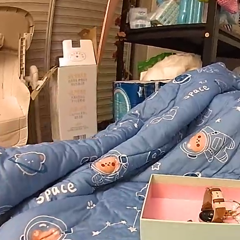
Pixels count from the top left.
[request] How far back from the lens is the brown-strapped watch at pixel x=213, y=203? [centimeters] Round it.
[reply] around 34 cm
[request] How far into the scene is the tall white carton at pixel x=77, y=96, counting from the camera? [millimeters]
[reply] around 722 mm
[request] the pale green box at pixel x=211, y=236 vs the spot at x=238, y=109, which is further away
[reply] the spot at x=238, y=109
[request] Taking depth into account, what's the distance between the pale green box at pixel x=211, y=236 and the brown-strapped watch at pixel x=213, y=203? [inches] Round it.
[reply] around 3 in
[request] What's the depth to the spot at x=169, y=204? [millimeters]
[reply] around 419 mm
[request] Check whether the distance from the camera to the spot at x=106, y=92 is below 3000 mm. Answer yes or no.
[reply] yes
